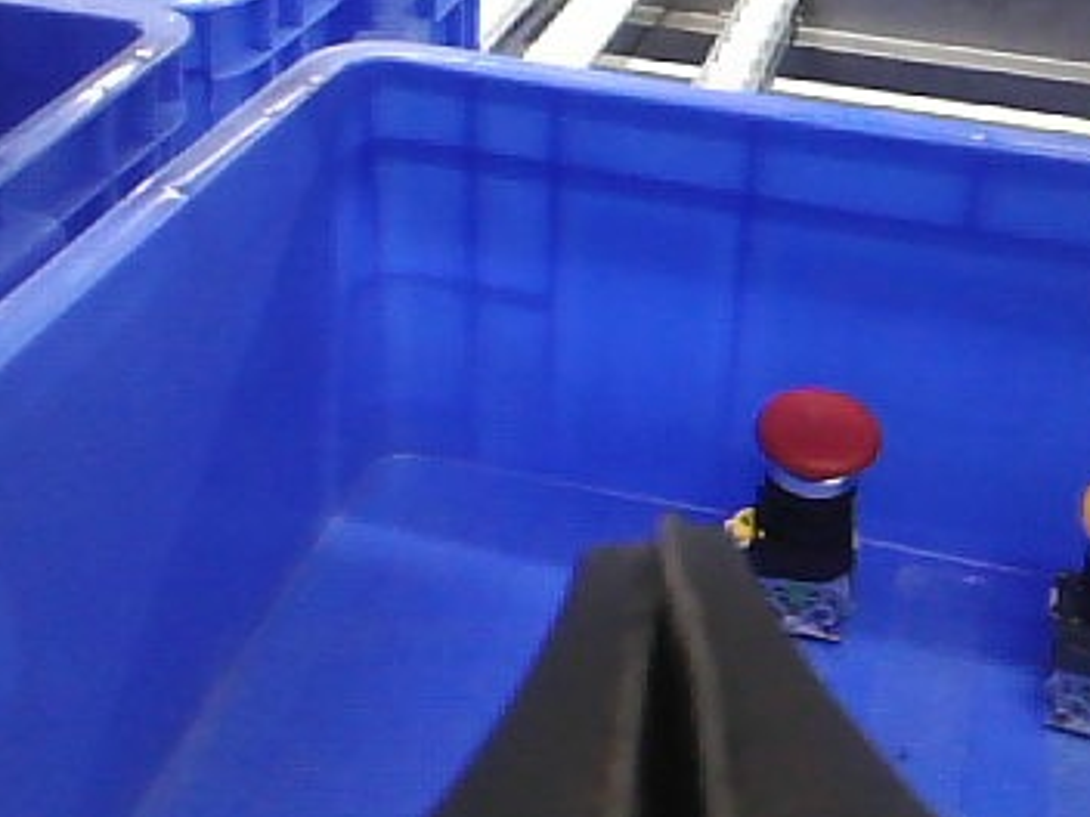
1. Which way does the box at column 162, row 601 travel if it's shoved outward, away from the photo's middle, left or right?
left
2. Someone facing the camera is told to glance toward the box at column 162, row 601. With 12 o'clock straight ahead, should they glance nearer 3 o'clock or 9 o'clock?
3 o'clock
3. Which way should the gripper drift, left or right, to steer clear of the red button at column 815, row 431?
left
